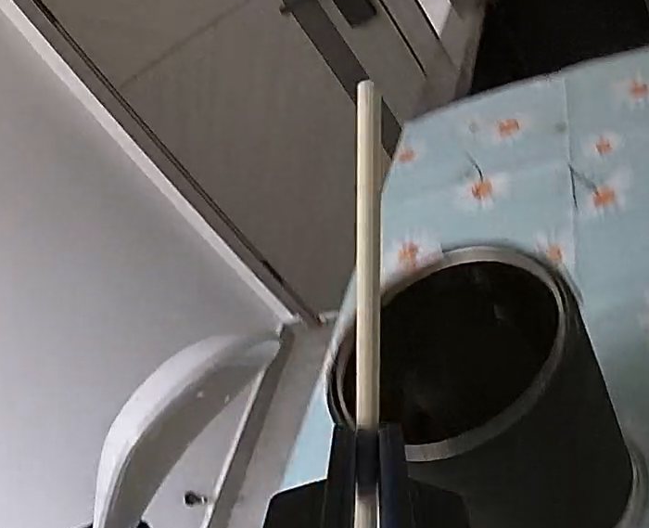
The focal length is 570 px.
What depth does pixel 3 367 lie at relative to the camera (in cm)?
122.3

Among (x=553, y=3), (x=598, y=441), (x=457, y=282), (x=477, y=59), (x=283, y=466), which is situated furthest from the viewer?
(x=283, y=466)

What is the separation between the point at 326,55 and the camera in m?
1.250

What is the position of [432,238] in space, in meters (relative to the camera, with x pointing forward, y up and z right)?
(0.535, 0.024, 0.102)

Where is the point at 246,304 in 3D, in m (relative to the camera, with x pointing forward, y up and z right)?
(1.925, -0.137, -0.267)

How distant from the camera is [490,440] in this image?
0.567 ft

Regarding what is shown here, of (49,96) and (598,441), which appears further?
(49,96)

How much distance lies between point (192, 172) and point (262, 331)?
62.5cm

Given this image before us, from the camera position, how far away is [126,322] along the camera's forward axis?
154.2cm

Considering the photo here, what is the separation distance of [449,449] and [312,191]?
1438mm

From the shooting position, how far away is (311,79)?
1315mm

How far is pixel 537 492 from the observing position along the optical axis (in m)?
0.197

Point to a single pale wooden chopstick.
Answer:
[365, 264]

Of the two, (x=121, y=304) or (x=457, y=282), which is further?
(x=121, y=304)

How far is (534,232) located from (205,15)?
107.6 cm

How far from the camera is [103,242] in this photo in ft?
4.997

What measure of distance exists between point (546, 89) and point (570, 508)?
20.72 inches

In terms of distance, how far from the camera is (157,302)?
1639 mm
